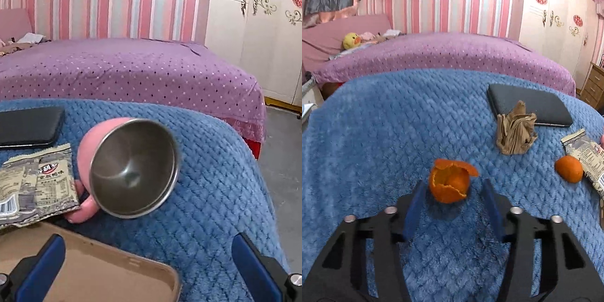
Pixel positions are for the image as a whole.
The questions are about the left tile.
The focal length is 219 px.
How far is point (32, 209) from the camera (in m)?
0.150
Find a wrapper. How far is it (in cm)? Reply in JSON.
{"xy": [30, 188], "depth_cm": 16.9}
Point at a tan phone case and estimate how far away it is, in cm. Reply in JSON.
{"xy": [93, 290], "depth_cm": 12.4}
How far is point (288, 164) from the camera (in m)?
1.196
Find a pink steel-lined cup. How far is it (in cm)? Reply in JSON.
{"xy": [132, 170], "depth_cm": 21.2}
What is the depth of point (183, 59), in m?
0.875
